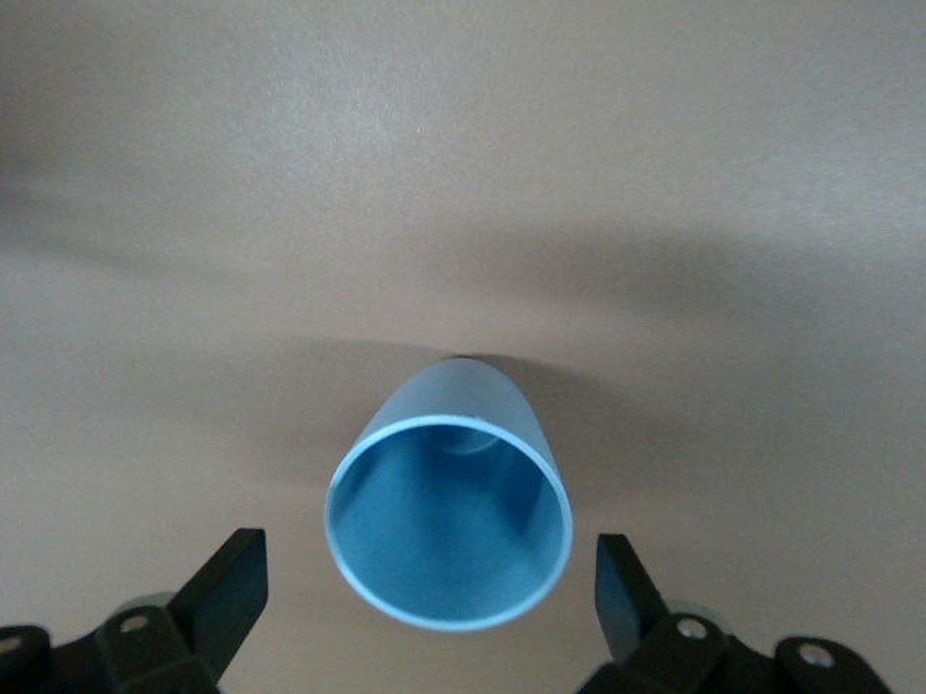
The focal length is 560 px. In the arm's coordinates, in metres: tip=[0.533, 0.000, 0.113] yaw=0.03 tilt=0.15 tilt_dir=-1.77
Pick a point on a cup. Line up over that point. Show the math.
Cup: pixel (450, 479)
Spot straight below the gripper: (454, 424)
Offset right in the image ≈ -0.002 m
Offset up in the image ≈ -0.019 m
Image right, in the arm's axes = (cos(yaw), sin(yaw)) = (cos(0.03), sin(0.03)) = (1.000, 0.030)
Image up, in the arm's axes = (-sin(yaw), cos(yaw)) = (-0.030, 1.000)
Move = offset right · image right + offset up · image up = -0.002 · (1.000, 0.030) + (-0.019) · (-0.030, 1.000) = (-0.001, -0.019) m
Target = tip + move = (0.533, 0.000) + (-0.001, -0.019) = (0.532, -0.019) m
Length of the move = √((-0.001)² + (-0.019)²) = 0.019 m
Lined up already (within 0.02 m)? 0.019 < 0.02, so yes
